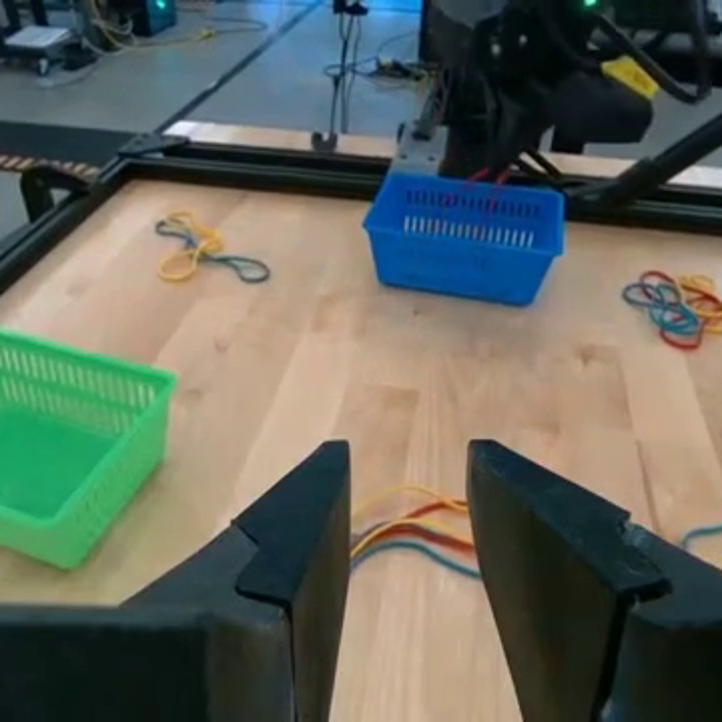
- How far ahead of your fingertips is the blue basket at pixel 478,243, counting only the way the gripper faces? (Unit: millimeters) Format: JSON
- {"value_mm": 395}
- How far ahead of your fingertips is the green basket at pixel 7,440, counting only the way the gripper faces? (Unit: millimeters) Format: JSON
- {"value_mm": 263}
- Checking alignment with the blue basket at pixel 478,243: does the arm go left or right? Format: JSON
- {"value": "right"}
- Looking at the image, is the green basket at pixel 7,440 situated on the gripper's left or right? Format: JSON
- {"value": "left"}
